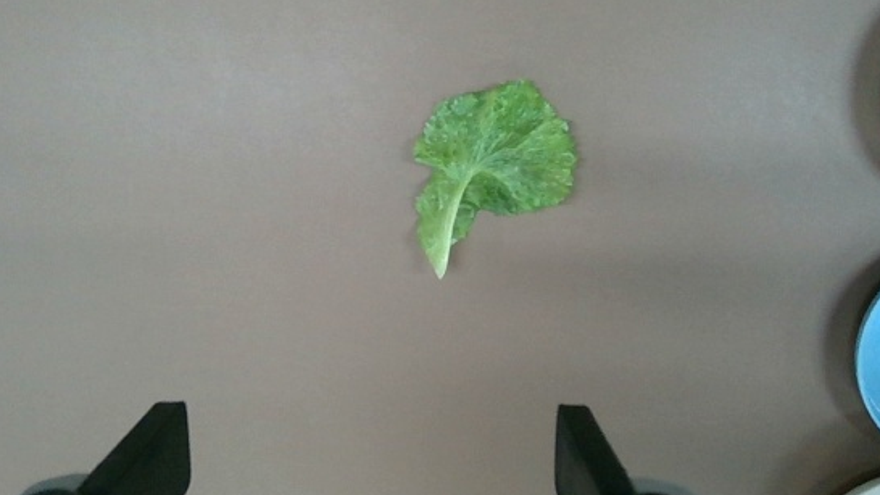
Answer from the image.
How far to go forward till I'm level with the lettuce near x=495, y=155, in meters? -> 0.36 m
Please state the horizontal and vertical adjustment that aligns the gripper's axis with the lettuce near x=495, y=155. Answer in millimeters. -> right 79 mm, then up 71 mm
